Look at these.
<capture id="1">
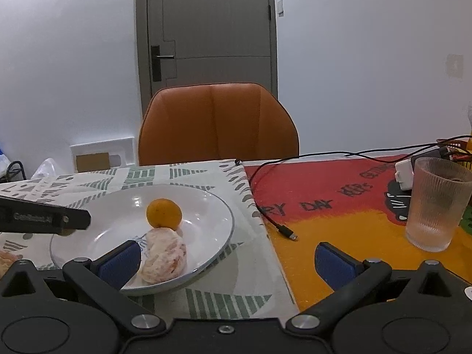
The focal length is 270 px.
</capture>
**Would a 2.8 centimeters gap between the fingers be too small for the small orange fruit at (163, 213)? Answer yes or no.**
yes

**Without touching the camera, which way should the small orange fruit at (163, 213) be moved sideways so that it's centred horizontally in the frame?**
right

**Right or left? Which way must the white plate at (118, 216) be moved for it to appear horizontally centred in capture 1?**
right

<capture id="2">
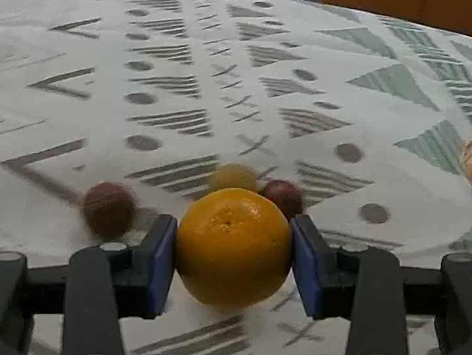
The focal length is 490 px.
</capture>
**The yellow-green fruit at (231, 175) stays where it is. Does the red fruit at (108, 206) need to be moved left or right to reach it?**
right

